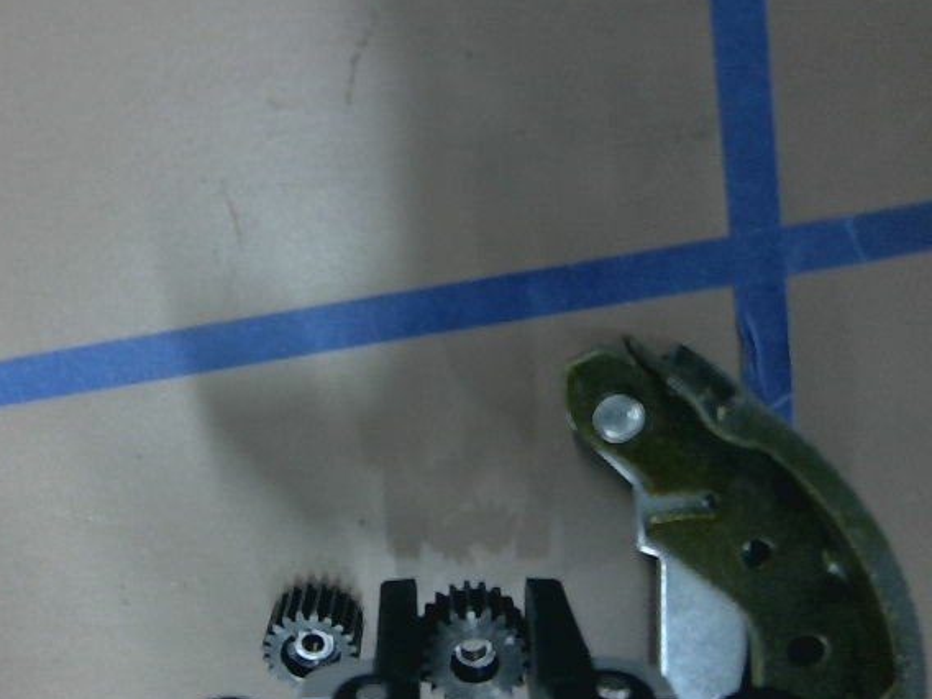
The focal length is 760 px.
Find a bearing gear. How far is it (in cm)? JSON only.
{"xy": [475, 622], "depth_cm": 13.9}
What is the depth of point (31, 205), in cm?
15.1
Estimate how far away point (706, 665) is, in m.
0.162
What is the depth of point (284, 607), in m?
0.171
